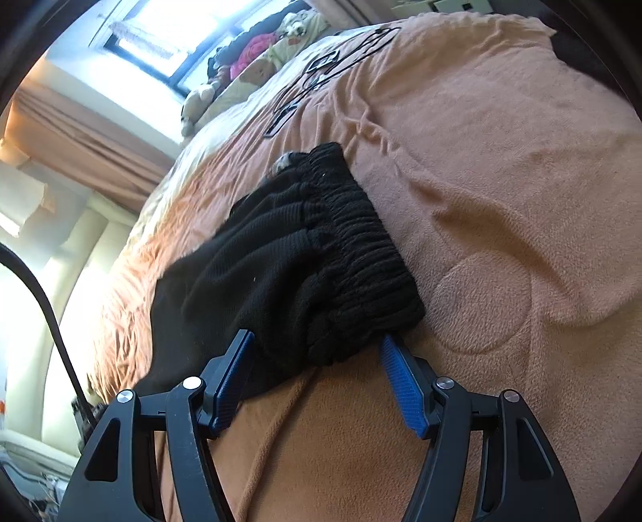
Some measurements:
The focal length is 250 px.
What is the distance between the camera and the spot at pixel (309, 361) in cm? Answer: around 12.5 cm
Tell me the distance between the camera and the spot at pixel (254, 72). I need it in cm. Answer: around 98.9 cm
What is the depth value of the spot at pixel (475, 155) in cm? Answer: around 13.5 cm
